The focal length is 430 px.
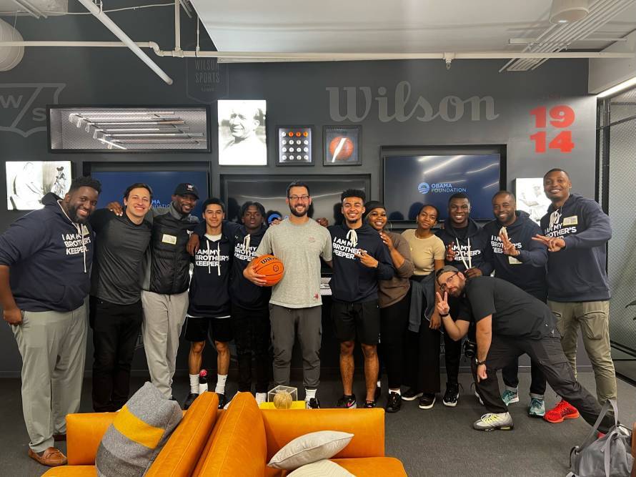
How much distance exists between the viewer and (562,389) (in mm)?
3027

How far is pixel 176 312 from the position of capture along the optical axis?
3.61m

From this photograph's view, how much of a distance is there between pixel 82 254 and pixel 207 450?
2097mm

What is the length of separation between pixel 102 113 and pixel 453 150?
370 centimetres

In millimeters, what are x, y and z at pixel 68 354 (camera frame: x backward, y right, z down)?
(-3102, -1806, 837)

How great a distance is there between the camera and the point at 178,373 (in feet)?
14.8

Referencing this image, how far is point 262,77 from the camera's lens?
4480mm

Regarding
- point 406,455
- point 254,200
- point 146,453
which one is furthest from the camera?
point 254,200

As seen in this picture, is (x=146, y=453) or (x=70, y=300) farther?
(x=70, y=300)

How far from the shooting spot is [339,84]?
4500mm

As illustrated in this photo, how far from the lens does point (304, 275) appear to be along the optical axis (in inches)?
133

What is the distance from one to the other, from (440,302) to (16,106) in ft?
15.1

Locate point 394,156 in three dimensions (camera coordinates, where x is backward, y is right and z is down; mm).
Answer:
(-4527, 803, -860)

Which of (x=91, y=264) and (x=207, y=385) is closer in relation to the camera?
(x=91, y=264)

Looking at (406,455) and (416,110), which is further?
(416,110)

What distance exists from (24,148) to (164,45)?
5.87ft

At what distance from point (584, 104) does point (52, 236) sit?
5064 mm

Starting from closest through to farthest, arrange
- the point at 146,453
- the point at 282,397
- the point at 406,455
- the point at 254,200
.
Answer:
the point at 146,453
the point at 282,397
the point at 406,455
the point at 254,200

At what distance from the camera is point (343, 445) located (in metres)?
1.83

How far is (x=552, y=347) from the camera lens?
10.2 feet

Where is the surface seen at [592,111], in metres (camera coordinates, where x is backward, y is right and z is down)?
(-4.51, 2.89, -1.33)

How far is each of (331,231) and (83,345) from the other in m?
2.10

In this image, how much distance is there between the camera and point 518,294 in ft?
10.6
